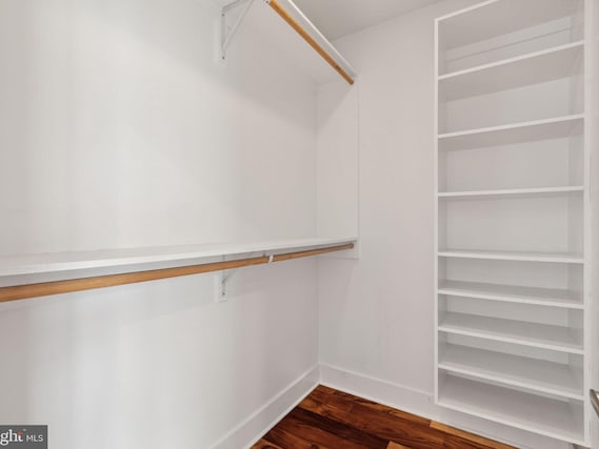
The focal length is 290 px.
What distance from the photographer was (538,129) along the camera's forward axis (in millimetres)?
1284

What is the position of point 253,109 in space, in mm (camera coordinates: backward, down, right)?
(-1527, -604, -239)

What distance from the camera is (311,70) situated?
6.25ft

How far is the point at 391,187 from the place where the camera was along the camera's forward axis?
72.8 inches

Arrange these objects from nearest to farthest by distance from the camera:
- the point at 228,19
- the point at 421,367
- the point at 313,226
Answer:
the point at 228,19 < the point at 421,367 < the point at 313,226

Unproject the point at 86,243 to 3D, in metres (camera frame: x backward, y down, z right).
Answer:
(-0.91, 0.06, -0.65)

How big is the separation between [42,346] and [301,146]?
5.23ft

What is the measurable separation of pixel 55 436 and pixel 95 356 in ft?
0.71

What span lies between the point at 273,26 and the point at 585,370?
6.63ft

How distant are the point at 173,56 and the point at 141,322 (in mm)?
1013

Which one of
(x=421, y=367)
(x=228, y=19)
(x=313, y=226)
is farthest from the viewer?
(x=313, y=226)

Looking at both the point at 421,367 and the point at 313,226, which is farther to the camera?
the point at 313,226

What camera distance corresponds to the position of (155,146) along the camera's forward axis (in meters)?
1.09

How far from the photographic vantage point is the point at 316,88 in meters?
2.10

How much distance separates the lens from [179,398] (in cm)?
118

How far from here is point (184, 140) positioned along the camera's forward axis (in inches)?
46.8

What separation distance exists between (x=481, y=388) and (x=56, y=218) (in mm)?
2010

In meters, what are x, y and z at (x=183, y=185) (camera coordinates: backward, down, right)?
(-1.19, -0.16, -0.46)

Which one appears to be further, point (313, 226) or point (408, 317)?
point (313, 226)

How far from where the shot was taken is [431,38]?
1.69 meters

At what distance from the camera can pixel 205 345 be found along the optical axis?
1294 mm

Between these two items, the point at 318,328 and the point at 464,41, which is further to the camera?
the point at 318,328

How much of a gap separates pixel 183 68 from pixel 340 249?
4.16 ft
